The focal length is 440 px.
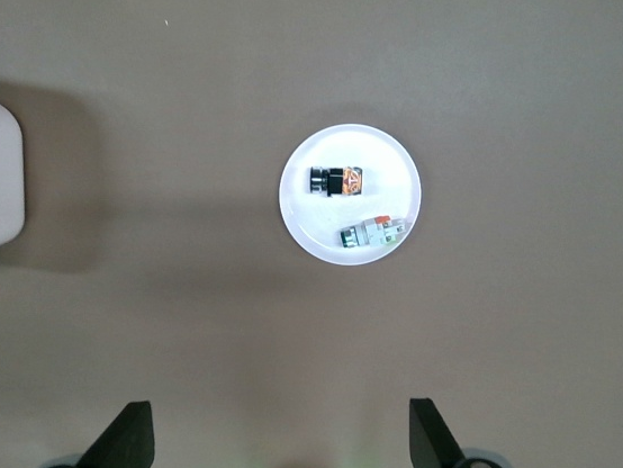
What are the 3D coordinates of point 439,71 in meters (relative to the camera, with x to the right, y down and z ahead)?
(0.159, -0.202, 0.548)

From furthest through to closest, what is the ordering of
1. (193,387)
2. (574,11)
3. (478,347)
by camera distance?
(193,387)
(478,347)
(574,11)

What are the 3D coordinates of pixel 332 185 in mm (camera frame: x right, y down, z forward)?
(27, -62, 562)

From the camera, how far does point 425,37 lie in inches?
21.28

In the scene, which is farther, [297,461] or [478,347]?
[297,461]

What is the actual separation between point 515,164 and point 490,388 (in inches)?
12.88

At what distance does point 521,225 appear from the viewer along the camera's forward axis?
0.582 meters

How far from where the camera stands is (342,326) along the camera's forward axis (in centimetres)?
63.0

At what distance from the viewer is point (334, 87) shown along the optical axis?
560 millimetres

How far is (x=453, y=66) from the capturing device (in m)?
0.546

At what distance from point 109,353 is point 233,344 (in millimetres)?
198

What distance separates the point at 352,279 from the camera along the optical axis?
614 mm

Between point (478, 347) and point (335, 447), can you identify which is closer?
point (478, 347)

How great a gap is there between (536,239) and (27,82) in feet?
2.350

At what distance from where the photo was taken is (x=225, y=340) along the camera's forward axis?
64.7cm

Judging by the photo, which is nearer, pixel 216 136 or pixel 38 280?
pixel 216 136

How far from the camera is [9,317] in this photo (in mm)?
663

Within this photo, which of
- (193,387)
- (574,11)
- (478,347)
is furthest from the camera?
(193,387)

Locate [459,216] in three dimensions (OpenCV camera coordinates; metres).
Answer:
(0.198, -0.023, 0.585)

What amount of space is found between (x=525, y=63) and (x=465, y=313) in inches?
13.14

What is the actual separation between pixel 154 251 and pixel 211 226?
3.71 inches

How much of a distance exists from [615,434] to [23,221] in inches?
36.42

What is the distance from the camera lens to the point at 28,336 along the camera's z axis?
669 millimetres
